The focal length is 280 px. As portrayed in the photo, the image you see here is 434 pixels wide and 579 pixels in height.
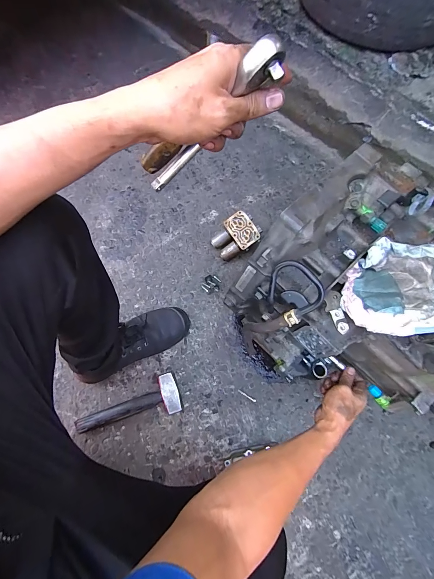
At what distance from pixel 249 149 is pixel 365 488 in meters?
0.99

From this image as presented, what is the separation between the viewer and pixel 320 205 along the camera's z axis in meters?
0.40

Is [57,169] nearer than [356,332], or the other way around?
[57,169]

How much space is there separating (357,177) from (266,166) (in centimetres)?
55.0

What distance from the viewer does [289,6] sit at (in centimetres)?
123.6

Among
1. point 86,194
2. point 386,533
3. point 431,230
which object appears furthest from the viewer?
point 86,194

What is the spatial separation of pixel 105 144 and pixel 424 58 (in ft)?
4.87

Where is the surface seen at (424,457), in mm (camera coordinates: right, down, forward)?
(477, 386, 667)

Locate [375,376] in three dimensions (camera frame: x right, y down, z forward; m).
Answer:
(0.301, 0.164, 0.544)

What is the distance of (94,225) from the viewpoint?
83.4 centimetres

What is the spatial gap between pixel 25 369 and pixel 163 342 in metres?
0.37

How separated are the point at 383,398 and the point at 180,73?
589mm

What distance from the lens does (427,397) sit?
0.47 m

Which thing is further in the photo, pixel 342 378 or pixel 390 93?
pixel 390 93

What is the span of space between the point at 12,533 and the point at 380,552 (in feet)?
2.33

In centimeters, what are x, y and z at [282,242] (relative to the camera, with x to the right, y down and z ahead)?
(9.3, -6.8, 40.6)

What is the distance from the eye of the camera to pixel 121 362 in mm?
639

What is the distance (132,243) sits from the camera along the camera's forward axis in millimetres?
825

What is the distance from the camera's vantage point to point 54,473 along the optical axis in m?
0.35

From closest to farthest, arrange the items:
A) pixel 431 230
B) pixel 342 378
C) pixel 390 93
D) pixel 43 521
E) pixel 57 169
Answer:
pixel 57 169 → pixel 43 521 → pixel 431 230 → pixel 342 378 → pixel 390 93

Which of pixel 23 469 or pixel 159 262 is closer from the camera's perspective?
pixel 23 469

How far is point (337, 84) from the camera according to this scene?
110.8 centimetres

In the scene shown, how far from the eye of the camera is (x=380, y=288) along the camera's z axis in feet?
1.44
